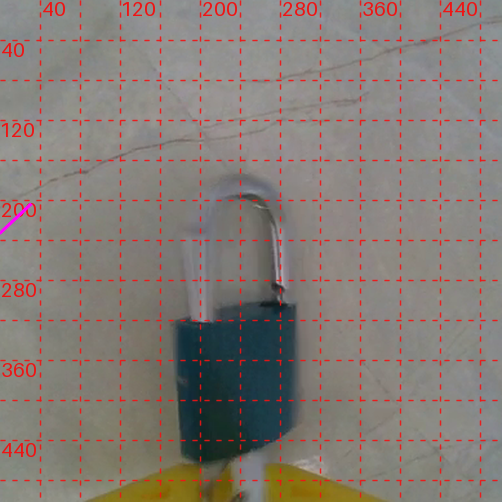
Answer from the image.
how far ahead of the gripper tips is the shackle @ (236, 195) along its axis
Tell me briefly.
Close to 0.026 meters.
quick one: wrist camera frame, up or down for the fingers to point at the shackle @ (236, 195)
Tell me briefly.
Nudge it up.
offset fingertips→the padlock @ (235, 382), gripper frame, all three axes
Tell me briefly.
0.001 meters to the right, 0.019 meters up and 0.008 meters forward in the hand's frame.
